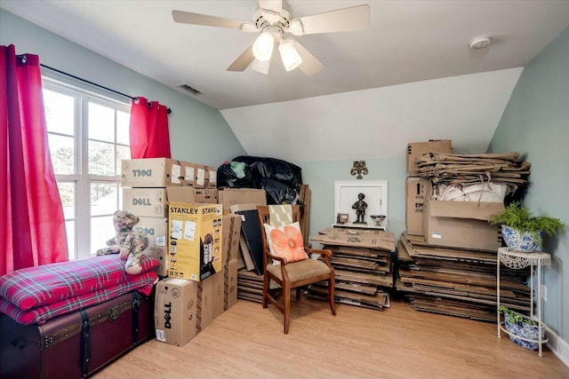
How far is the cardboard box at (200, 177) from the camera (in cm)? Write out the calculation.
Endpoints: (201, 164), (199, 187)
Actual span ≈ 24.9 cm
Span in pixels = √((201 - 199)² + (187 - 164)²) = 23 px
Focal length ≈ 250 px
Distance = focal length × actual span / span in pixels = 250 × 24.9 / 23 = 270.7 cm
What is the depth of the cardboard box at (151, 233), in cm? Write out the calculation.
Endpoints: (135, 227), (167, 227)
Actual span ≈ 28.4 cm
Span in pixels = 167 - 135 = 32 px
Distance = focal length × actual span / span in pixels = 250 × 28.4 / 32 = 221.9 cm
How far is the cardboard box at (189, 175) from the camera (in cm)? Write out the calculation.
Endpoints: (188, 162), (188, 185)
Actual span ≈ 23.6 cm
Span in pixels = 185 - 162 = 23 px
Distance = focal length × actual span / span in pixels = 250 × 23.6 / 23 = 256.5 cm
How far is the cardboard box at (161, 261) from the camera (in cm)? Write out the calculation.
Endpoints: (161, 246), (161, 276)
Actual span ≈ 26.3 cm
Span in pixels = 276 - 246 = 30 px
Distance = focal length × actual span / span in pixels = 250 × 26.3 / 30 = 219.2 cm
